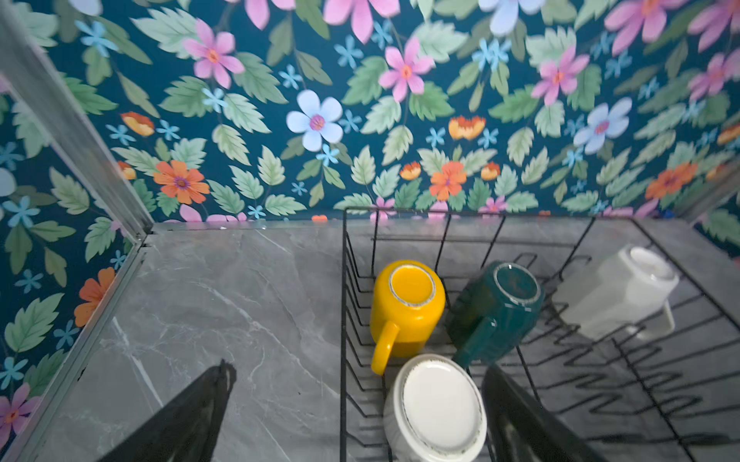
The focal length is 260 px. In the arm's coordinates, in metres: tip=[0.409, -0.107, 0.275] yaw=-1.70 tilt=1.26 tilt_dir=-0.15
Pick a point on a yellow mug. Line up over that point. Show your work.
Yellow mug: at (407, 310)
Where the gripper would land: (342, 452)
Error right in the picture ≈ 0.065 m
Error up in the picture ≈ 0.108 m
Picture right, in the arm's axes = (cos(yaw), sin(yaw)) = (cos(-1.70), sin(-1.70)) = (-0.129, -0.992)
Picture up, in the arm's axes = (-sin(yaw), cos(yaw)) = (0.992, -0.129)
Move = error right × picture right + error up × picture up = 0.065 × (-0.129, -0.992) + 0.108 × (0.992, -0.129) = (0.099, -0.078) m
New position = tip + move = (0.409, -0.107) + (0.099, -0.078) = (0.508, -0.185) m
Length of the move = √(0.099² + (-0.078)²) = 0.126 m
Already lined up (within 0.02 m)? 0.126 ≥ 0.02, so no
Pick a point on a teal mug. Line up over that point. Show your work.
Teal mug: at (494, 312)
Where the gripper would land: (342, 452)
Error right in the picture ≈ 0.158 m
Error up in the picture ≈ 0.107 m
Picture right, in the arm's axes = (cos(yaw), sin(yaw)) = (cos(-1.70), sin(-1.70)) = (-0.129, -0.992)
Picture up, in the arm's axes = (-sin(yaw), cos(yaw)) = (0.992, -0.129)
Move = error right × picture right + error up × picture up = 0.158 × (-0.129, -0.992) + 0.107 × (0.992, -0.129) = (0.086, -0.171) m
New position = tip + move = (0.409, -0.107) + (0.086, -0.171) = (0.495, -0.278) m
Length of the move = √(0.086² + (-0.171)²) = 0.191 m
Already lined up (within 0.02 m)? 0.191 ≥ 0.02, so no
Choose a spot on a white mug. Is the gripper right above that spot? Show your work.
White mug: at (618, 289)
Where the gripper would land: (342, 452)
Error right in the picture ≈ 0.326 m
Error up in the picture ≈ 0.142 m
Picture right, in the arm's axes = (cos(yaw), sin(yaw)) = (cos(-1.70), sin(-1.70)) = (-0.129, -0.992)
Picture up, in the arm's axes = (-sin(yaw), cos(yaw)) = (0.992, -0.129)
Move = error right × picture right + error up × picture up = 0.326 × (-0.129, -0.992) + 0.142 × (0.992, -0.129) = (0.099, -0.342) m
New position = tip + move = (0.409, -0.107) + (0.099, -0.342) = (0.508, -0.449) m
Length of the move = √(0.099² + (-0.342)²) = 0.356 m
Lined up (within 0.02 m)? 0.356 ≥ 0.02, so no
